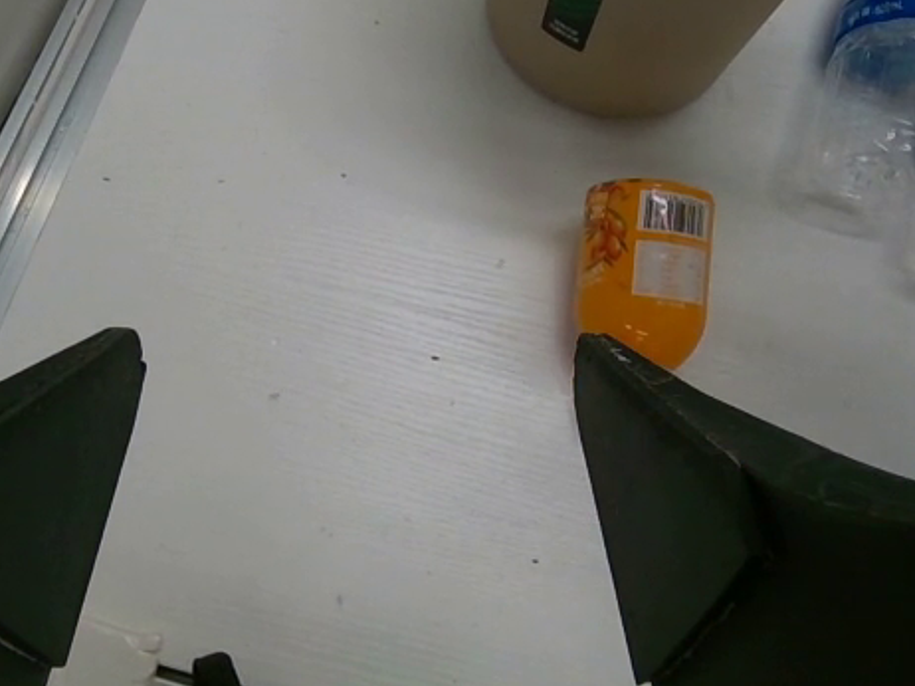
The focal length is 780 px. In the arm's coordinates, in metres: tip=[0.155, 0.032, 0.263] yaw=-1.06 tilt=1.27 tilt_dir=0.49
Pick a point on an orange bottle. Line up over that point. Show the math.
Orange bottle: pixel (648, 228)
Where the gripper would land: (347, 490)
Error right in the picture ≈ 0.139 m
Error up in the picture ≈ 0.111 m
Picture right, in the arm's axes = (cos(yaw), sin(yaw)) = (cos(-1.06), sin(-1.06)) = (0.489, -0.872)
Picture up, in the arm's axes = (-sin(yaw), cos(yaw)) = (0.872, 0.489)
Move = error right × picture right + error up × picture up = 0.139 × (0.489, -0.872) + 0.111 × (0.872, 0.489) = (0.165, -0.067) m
Goal = tip + move = (0.155, 0.032) + (0.165, -0.067) = (0.320, -0.035) m
Distance to move = √(0.165² + (-0.067)²) = 0.178 m
Lined up before moving (within 0.02 m)? 0.178 ≥ 0.02, so no
